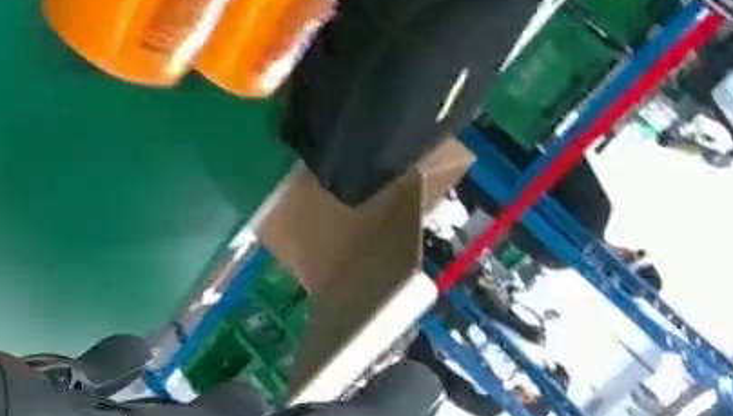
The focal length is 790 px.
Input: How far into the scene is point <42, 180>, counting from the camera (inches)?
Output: 20.5 in
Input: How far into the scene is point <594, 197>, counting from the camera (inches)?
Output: 134.2 in
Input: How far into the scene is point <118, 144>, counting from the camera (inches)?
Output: 22.4 in
